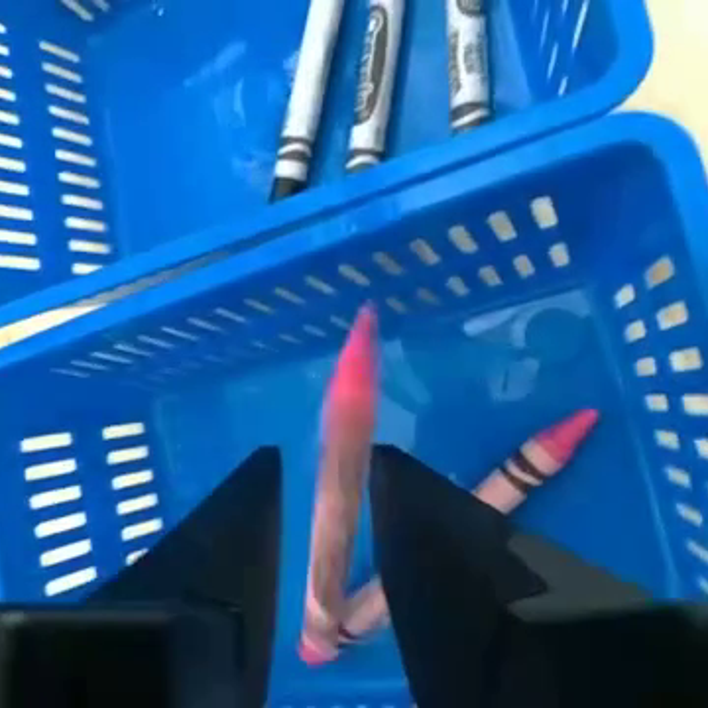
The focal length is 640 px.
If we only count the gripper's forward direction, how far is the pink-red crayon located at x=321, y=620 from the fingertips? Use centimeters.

1.8 cm

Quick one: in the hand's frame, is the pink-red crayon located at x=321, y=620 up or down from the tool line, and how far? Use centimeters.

down by 5.1 cm

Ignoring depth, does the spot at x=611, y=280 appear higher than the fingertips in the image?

yes

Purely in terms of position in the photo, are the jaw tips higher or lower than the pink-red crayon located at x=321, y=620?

higher

